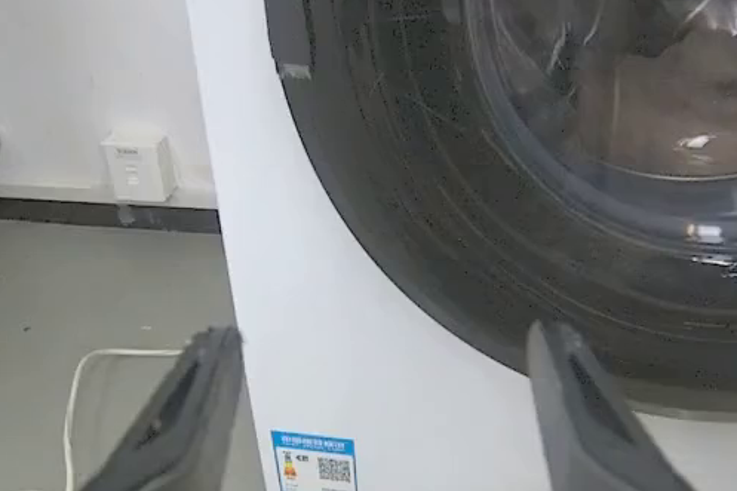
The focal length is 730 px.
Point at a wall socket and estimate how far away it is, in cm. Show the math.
Location: (134, 165)
Edge pixels: (131, 128), (151, 205)
Size in pixels = √((151 − 131)² + (205 − 128)²) = 80 px
Real size ≈ 12.1 cm
Distance = focal length × real size / size in pixels = 730 × 12.1 / 80 = 110.4 cm
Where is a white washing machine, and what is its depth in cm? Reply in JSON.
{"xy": [401, 481], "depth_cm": 58.6}
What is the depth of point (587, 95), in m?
0.430
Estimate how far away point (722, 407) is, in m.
0.435
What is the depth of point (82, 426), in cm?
80.3
